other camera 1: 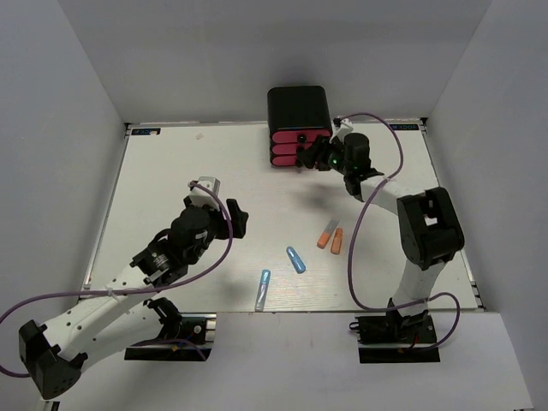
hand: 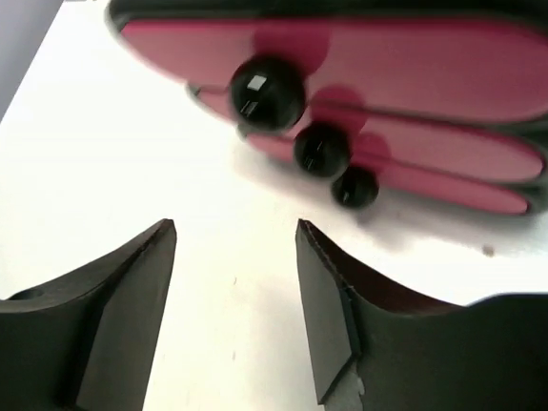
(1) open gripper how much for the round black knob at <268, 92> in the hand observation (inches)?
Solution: Something like 1.1 inches.
